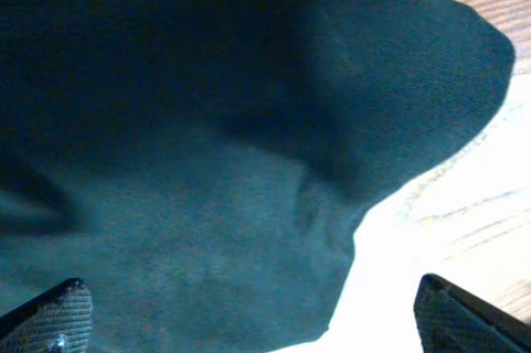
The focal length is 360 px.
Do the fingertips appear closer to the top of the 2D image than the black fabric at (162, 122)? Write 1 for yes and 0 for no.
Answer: 0.
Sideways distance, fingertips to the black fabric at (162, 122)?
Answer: 3.7 cm left, roughly.
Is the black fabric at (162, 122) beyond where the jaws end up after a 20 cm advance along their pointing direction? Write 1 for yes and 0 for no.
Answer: 0
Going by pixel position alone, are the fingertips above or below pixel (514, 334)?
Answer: The fingertips appear above pixel (514, 334) in the 2D image.
